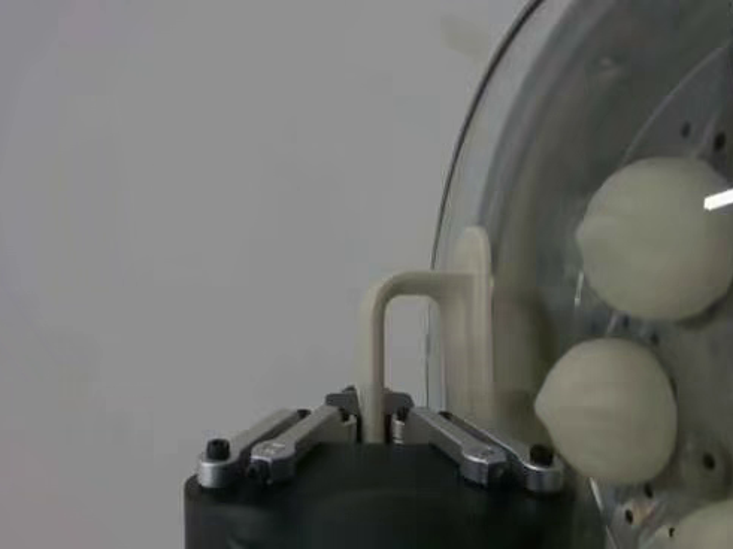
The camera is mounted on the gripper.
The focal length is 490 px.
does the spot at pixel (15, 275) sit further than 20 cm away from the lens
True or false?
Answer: true
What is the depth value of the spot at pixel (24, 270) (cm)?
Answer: 47.9 cm
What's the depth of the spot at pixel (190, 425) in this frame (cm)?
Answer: 46.2 cm
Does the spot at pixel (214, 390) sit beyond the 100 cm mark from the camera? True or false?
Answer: false
